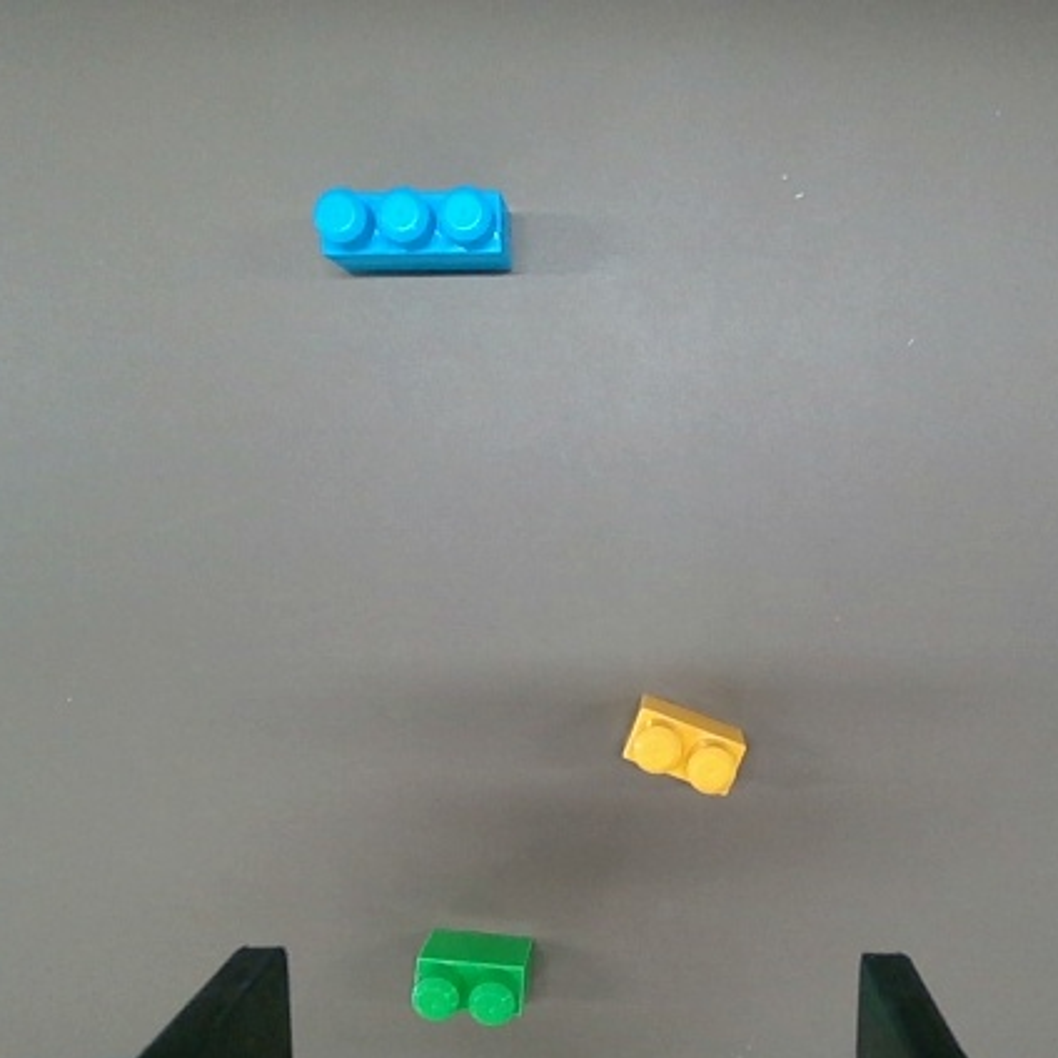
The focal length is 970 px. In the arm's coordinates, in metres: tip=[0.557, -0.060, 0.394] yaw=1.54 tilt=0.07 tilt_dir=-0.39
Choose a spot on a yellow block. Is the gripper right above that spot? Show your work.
Yellow block: pixel (672, 742)
Where the gripper would land: (639, 610)
Gap right in the image ≈ 0.018 m
Gap up in the image ≈ -0.064 m
Image right, in the arm's axes = (cos(yaw), sin(yaw)) = (cos(1.54), sin(1.54)) = (0.031, 1.000)
Image up, in the arm's axes = (-sin(yaw), cos(yaw)) = (-1.000, 0.031)
Move = gap right × image right + gap up × image up = 0.018 × (0.031, 1.000) + (-0.064) × (-1.000, 0.031) = (0.065, 0.016) m
New position = tip + move = (0.557, -0.060) + (0.065, 0.016) = (0.622, -0.044) m
Distance to move = √(0.065² + 0.016²) = 0.067 m
Lined up (within 0.02 m)? 0.067 ≥ 0.02, so no
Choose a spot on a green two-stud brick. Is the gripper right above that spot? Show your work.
Green two-stud brick: pixel (467, 971)
Where the gripper would land: (639, 610)
Gap right in the image ≈ -0.099 m
Gap up in the image ≈ -0.199 m
Image right, in the arm's axes = (cos(yaw), sin(yaw)) = (cos(1.54), sin(1.54)) = (0.031, 1.000)
Image up, in the arm's axes = (-sin(yaw), cos(yaw)) = (-1.000, 0.031)
Move = gap right × image right + gap up × image up = -0.099 × (0.031, 1.000) + (-0.199) × (-1.000, 0.031) = (0.196, -0.105) m
New position = tip + move = (0.557, -0.060) + (0.196, -0.105) = (0.753, -0.165) m
Distance to move = √(0.196² + (-0.105)²) = 0.222 m
Lined up (within 0.02 m)? 0.222 ≥ 0.02, so no
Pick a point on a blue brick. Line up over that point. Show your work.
Blue brick: pixel (400, 230)
Where the gripper would land: (639, 610)
Gap right in the image ≈ -0.115 m
Gap up in the image ≈ 0.202 m
Image right, in the arm's axes = (cos(yaw), sin(yaw)) = (cos(1.54), sin(1.54)) = (0.031, 1.000)
Image up, in the arm's axes = (-sin(yaw), cos(yaw)) = (-1.000, 0.031)
Move = gap right × image right + gap up × image up = -0.115 × (0.031, 1.000) + 0.202 × (-1.000, 0.031) = (-0.206, -0.109) m
New position = tip + move = (0.557, -0.060) + (-0.206, -0.109) = (0.351, -0.169) m
Distance to move = √((-0.206)² + (-0.109)²) = 0.233 m
Already lined up (within 0.02 m)? 0.233 ≥ 0.02, so no
